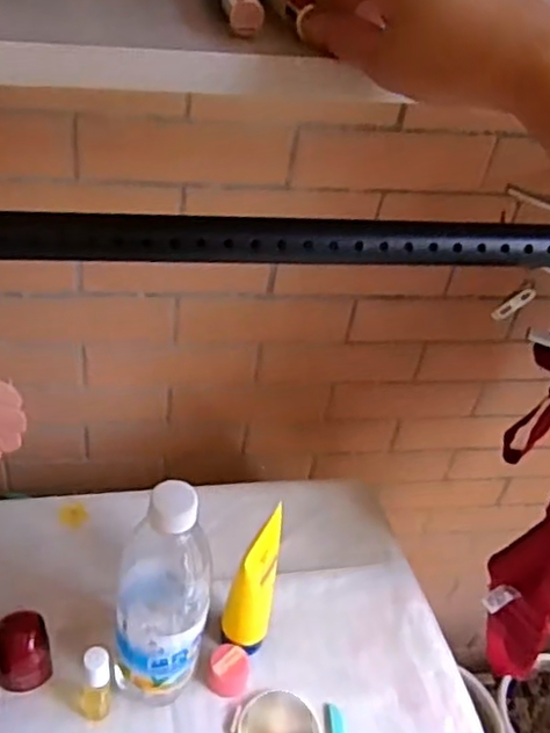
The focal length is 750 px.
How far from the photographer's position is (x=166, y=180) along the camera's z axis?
0.735 metres

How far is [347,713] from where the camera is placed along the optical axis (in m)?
0.633

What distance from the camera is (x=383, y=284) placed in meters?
0.882

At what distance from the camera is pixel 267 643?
2.176 ft

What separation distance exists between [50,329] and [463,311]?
0.489 metres

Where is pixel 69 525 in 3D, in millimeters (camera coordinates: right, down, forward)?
(-205, 157, 725)

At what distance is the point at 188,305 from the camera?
2.777ft

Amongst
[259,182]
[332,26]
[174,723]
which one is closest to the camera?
[332,26]

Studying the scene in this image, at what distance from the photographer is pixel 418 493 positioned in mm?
1176

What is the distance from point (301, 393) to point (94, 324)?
0.935ft

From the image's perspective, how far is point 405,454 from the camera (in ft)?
3.609

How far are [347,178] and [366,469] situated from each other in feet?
1.559

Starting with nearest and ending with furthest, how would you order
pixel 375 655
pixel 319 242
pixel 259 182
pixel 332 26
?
pixel 332 26, pixel 319 242, pixel 375 655, pixel 259 182

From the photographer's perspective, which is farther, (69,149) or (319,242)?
(69,149)

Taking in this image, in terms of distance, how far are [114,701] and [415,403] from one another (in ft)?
1.898

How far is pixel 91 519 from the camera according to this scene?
2.407 feet

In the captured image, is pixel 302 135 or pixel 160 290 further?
pixel 160 290

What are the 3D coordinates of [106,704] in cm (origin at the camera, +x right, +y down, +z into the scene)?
(-13.4, 26.6, 58.3)

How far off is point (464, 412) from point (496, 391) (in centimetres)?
5.4

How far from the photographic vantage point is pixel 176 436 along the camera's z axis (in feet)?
3.268

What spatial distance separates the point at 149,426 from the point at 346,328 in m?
0.286

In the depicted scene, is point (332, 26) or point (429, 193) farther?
point (429, 193)

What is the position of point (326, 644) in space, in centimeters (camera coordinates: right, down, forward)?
(4.3, 24.7, 67.3)
